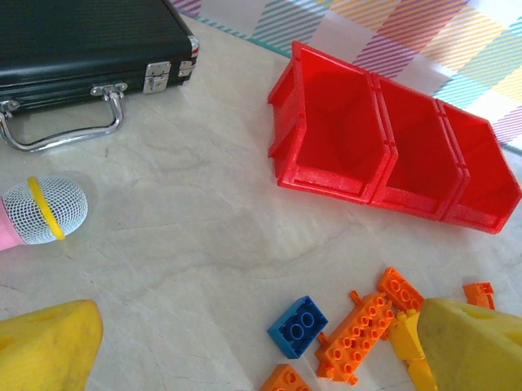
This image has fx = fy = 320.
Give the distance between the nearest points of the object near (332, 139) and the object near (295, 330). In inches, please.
roughly 4 inches
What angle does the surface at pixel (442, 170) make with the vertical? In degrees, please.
roughly 5°
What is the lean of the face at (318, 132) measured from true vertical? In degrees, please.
roughly 89°
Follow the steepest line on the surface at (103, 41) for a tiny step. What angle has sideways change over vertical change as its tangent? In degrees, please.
roughly 90°
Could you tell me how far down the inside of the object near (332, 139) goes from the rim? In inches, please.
roughly 3 inches
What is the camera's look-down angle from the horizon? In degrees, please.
roughly 53°
